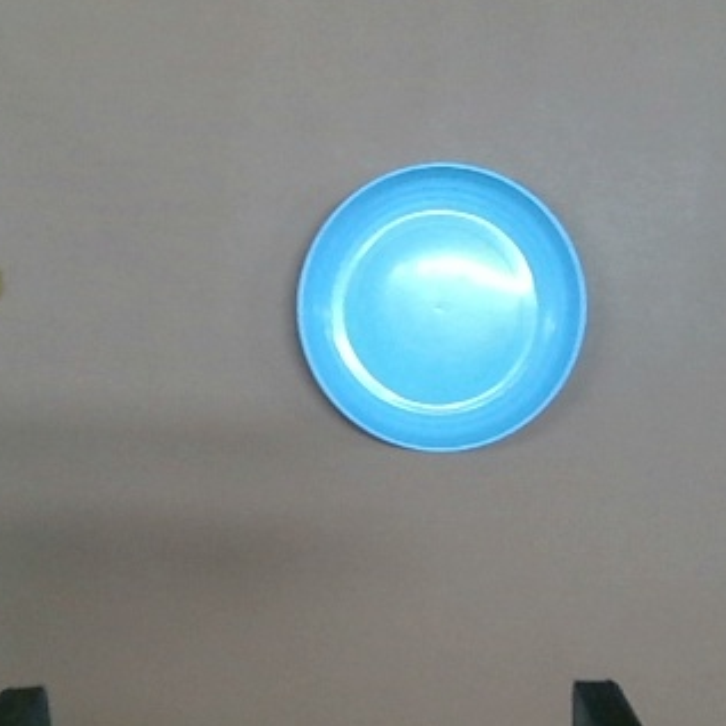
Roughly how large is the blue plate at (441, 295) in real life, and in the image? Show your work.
Physical size ≈ 19.9 cm
Edges: (297, 308), (585, 308)
Size in the image = 585 - 297 = 288 px
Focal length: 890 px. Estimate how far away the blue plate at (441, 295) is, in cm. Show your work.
Depth = focal length · physical size / size in the image = 890 · 19.9 / 288 = 61.5 cm
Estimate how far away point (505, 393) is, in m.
0.624
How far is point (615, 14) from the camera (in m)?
0.615
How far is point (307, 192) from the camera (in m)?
0.623
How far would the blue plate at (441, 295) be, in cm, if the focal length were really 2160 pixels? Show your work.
Depth = focal length · physical size / size in the image = 2160 · 19.9 / 288 = 149.2 cm
